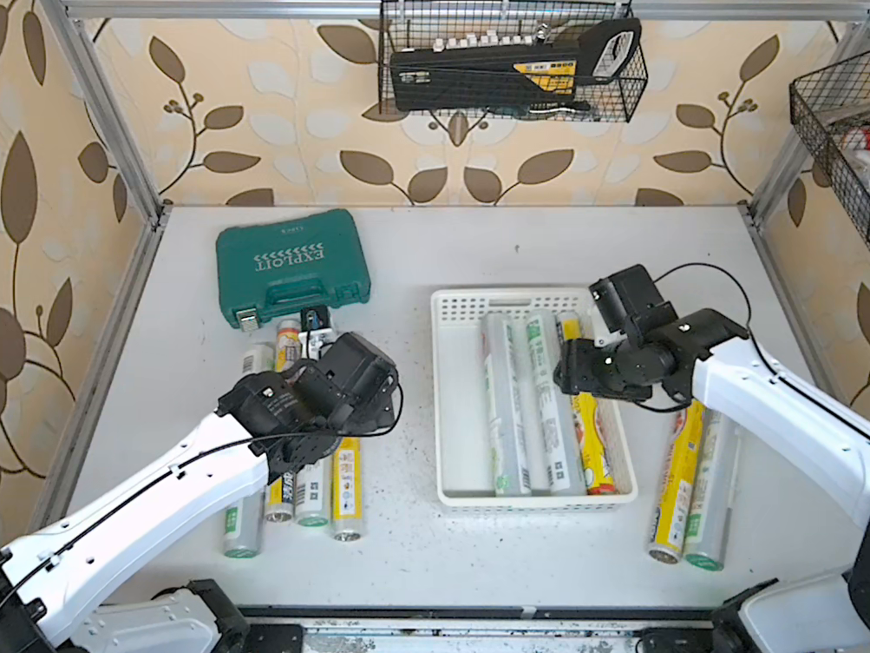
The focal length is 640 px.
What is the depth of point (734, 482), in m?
0.85
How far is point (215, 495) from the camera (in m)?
0.48
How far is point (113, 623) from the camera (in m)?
0.53
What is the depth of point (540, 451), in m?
0.91
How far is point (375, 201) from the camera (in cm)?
125.5
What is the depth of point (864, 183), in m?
0.73
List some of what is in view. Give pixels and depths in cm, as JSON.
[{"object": "green plastic tool case", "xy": [253, 261], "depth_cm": 108.4}, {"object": "black yellow tool in basket", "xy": [550, 70], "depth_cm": 82.9}]
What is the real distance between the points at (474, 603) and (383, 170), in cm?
73.7
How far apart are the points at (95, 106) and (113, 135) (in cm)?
7.6
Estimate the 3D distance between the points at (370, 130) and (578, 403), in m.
0.58
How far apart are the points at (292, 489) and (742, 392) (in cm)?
57.4
